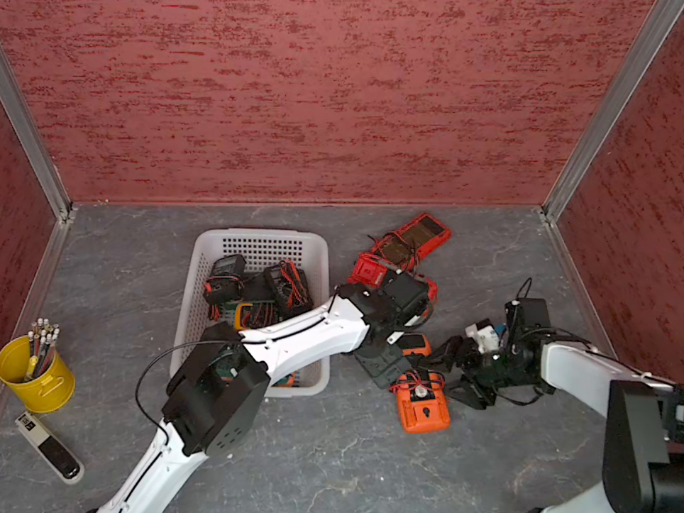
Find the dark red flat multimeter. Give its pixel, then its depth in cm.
(414, 240), 112.8 cm
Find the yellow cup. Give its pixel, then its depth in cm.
(49, 392), 85.8 cm
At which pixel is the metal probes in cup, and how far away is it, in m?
(43, 334), 0.809 m
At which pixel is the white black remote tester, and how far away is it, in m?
(40, 439), 0.831 m
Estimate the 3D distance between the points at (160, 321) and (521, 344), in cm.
66.8
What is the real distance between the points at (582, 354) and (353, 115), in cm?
64.2
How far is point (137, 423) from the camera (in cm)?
90.0
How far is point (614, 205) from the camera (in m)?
1.050
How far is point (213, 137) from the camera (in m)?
1.112
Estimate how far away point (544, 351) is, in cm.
67.9
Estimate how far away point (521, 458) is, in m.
0.867
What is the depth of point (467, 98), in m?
1.046
